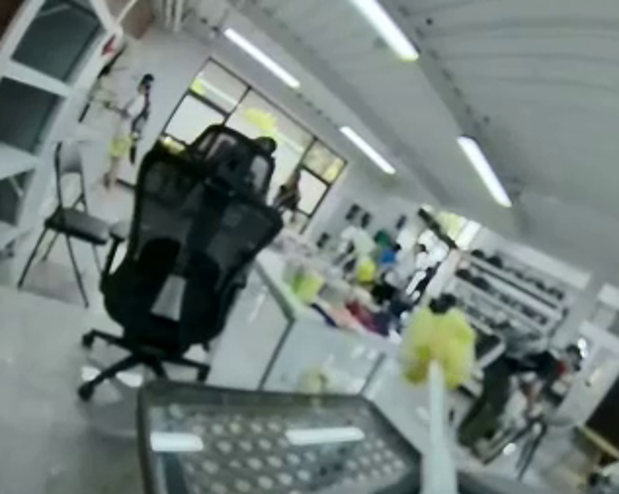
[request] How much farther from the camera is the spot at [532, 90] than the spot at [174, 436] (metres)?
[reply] 1.35 m, approximately.
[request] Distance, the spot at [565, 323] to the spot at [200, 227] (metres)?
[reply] The distance is about 3.77 m.
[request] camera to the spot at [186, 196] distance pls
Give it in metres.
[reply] Depth: 0.98 m.
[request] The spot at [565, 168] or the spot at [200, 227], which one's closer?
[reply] I'd say the spot at [200, 227].
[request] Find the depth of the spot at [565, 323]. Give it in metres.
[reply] About 2.52 m from the camera.
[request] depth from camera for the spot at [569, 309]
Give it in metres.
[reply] The spot at [569, 309] sits about 2.55 m away.
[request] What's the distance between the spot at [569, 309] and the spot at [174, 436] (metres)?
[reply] approx 3.95 m
